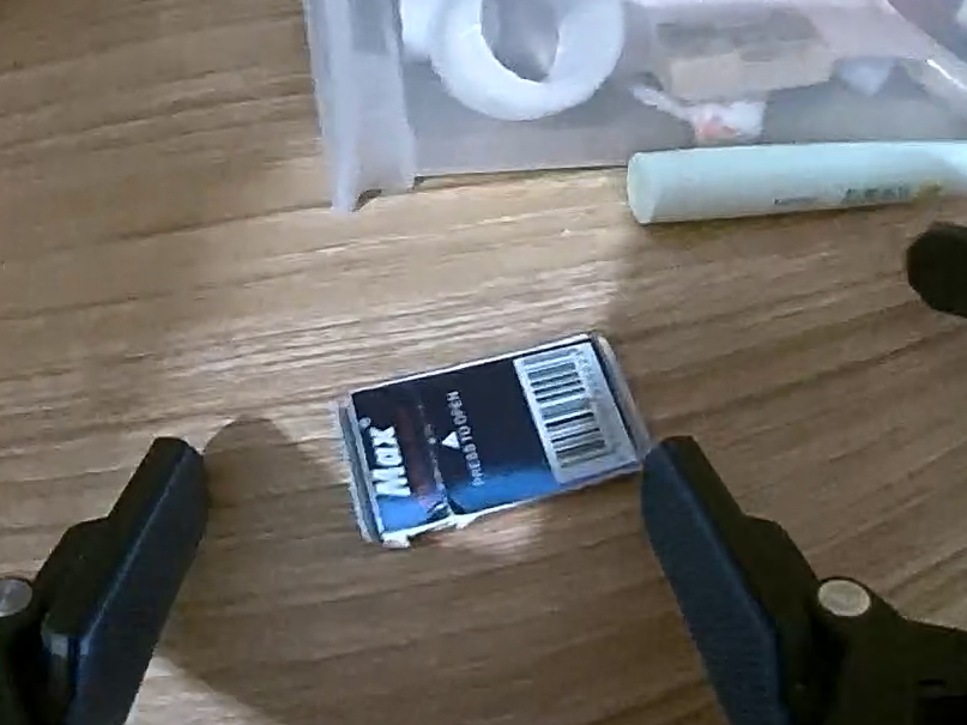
To centre the tube by extending the frame, which side should I extend, right or left?
A. right B. left
Answer:
A.
A person stands in front of the camera, facing it. Which of their hands, right or left, is nearer to the tube?
A. left B. right
Answer:
A.
